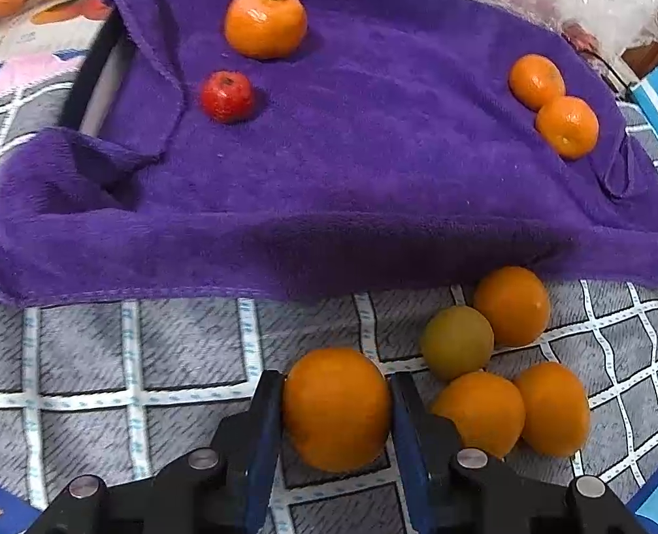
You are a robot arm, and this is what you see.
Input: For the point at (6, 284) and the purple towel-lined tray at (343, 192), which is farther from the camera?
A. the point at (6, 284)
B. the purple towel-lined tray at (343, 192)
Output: B
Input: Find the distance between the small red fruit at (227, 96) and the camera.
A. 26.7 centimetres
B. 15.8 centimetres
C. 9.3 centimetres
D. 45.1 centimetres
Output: B
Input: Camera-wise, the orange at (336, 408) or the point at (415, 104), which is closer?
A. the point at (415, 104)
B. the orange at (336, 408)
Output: B
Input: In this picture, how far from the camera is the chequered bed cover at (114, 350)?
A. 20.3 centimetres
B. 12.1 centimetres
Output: B
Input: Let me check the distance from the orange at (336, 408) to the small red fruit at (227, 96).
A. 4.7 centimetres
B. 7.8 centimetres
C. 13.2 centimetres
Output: C
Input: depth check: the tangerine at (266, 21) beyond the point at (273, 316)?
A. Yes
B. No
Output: A
